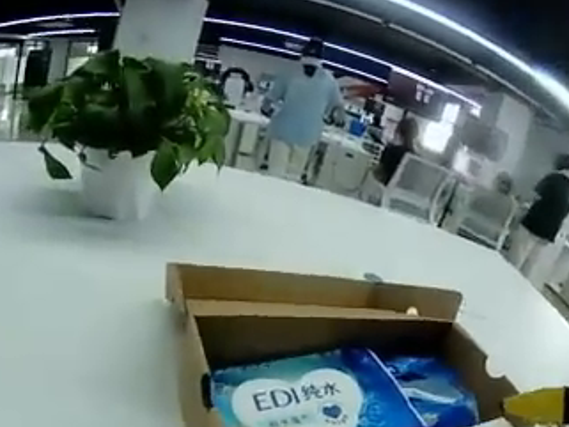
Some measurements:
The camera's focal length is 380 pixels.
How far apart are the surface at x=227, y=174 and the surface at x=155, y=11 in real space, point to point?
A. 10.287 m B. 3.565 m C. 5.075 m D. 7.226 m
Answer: C. 5.075 m
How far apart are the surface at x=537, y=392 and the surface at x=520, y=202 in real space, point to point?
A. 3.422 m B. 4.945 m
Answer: A. 3.422 m
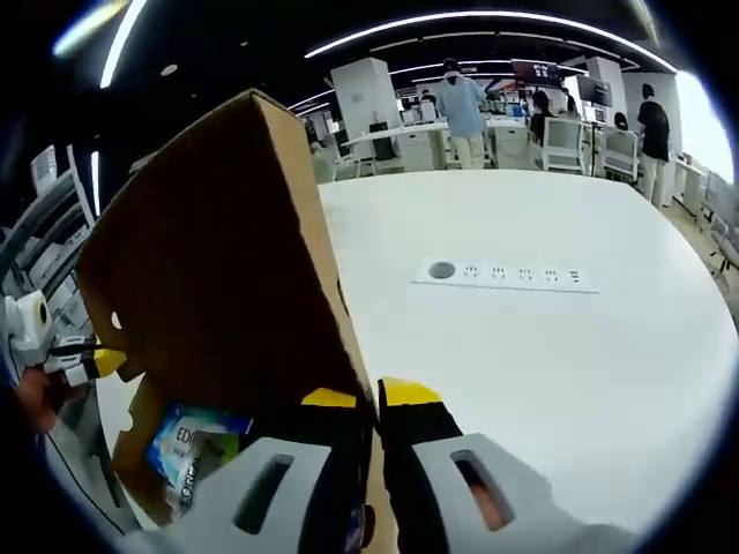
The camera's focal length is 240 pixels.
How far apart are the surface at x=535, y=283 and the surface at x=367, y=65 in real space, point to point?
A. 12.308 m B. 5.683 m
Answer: B. 5.683 m
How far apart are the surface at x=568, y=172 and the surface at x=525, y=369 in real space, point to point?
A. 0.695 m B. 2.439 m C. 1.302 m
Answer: B. 2.439 m
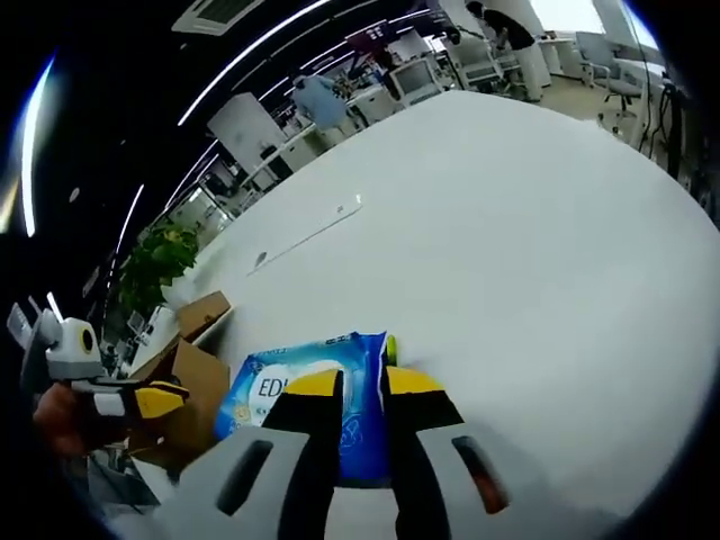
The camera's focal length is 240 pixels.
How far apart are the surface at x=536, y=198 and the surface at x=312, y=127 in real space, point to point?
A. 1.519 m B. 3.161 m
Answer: B. 3.161 m
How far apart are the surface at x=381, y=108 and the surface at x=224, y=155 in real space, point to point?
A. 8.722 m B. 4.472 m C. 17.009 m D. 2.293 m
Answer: B. 4.472 m
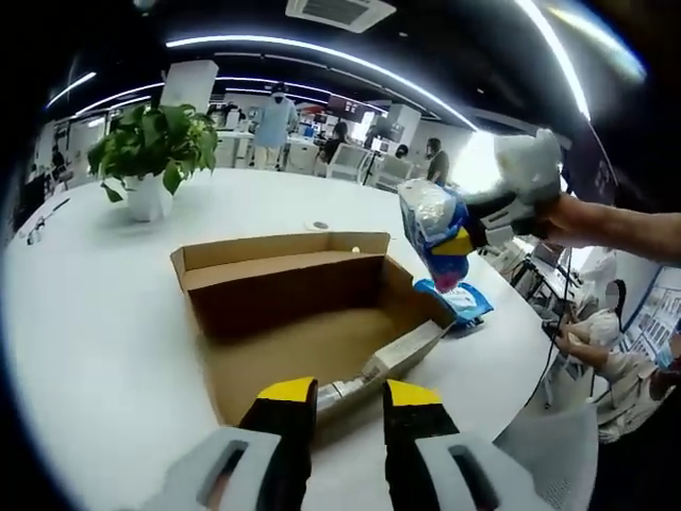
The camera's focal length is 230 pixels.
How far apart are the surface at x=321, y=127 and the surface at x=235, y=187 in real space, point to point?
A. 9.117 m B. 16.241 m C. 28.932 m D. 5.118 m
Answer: D. 5.118 m
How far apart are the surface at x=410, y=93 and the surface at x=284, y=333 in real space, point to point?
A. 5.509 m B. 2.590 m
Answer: A. 5.509 m
